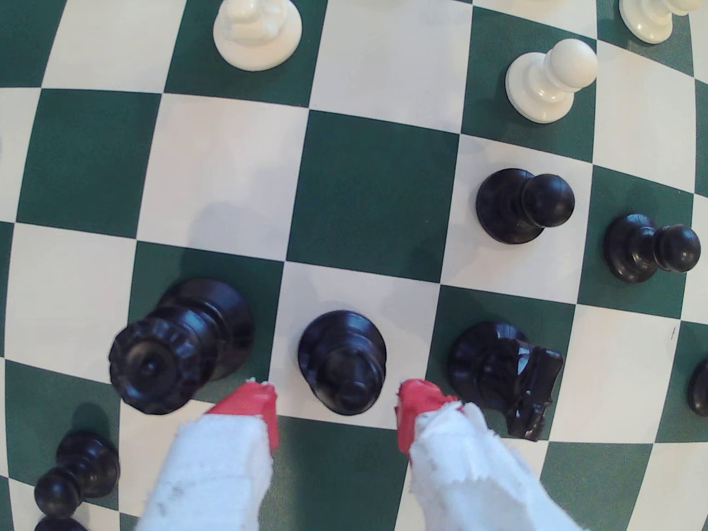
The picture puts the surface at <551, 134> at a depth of 15 cm.
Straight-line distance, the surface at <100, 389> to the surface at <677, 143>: 17 cm.
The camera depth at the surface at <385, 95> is 14 cm.
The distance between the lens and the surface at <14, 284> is 14 cm.
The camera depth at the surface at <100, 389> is 14 cm.
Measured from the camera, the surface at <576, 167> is 15 cm away.
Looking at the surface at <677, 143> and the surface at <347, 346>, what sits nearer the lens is the surface at <347, 346>.
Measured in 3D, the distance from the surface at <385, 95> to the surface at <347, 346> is 6 cm.
